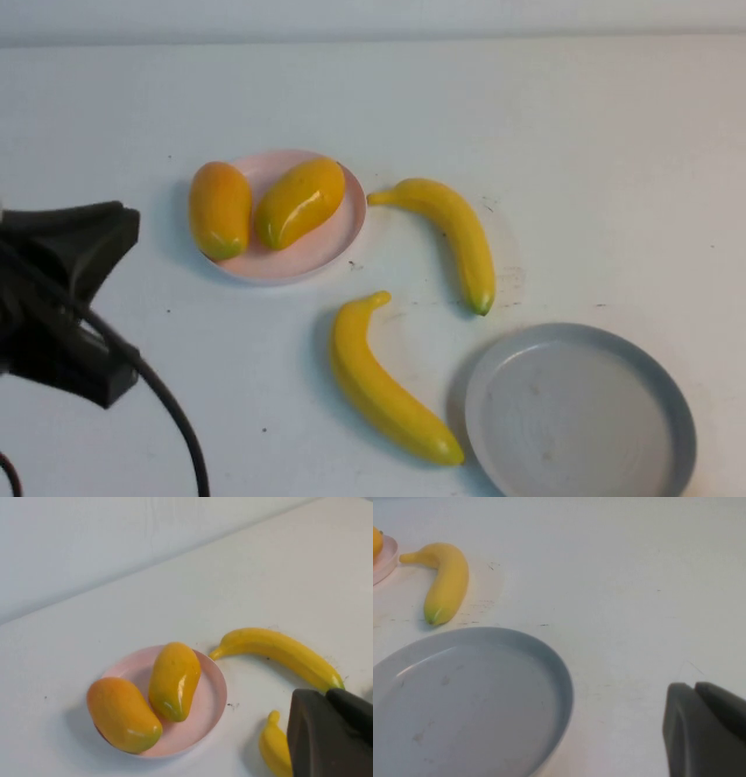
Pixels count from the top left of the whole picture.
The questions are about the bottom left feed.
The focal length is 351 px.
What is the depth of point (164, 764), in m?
0.41
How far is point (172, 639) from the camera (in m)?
0.56
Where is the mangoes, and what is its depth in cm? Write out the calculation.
Location: (122, 714)
Edge pixels: (98, 731), (144, 700)
Span in pixels = sqrt((144 - 98)^2 + (731 - 700)^2) = 55 px
Real span: about 6.5 cm
Distance from the camera = focal length * real span / span in pixels = 351 * 6.5 / 55 = 41.5 cm
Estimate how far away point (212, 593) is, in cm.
63.9
